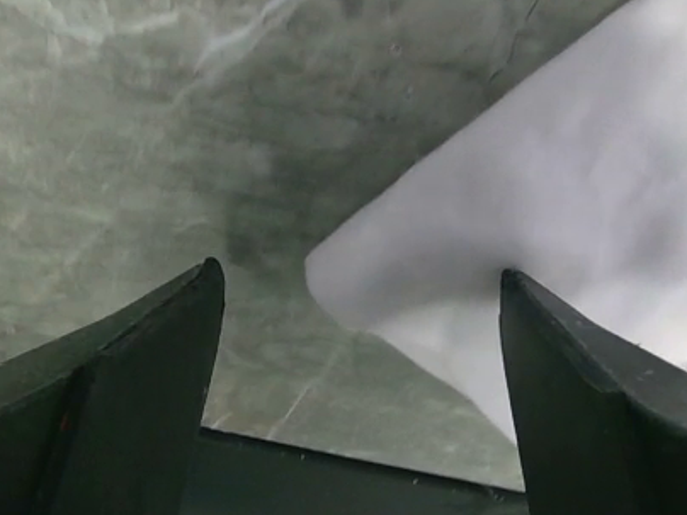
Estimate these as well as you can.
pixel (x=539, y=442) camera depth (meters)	0.111
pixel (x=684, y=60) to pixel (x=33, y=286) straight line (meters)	0.158
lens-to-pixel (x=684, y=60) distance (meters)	0.124
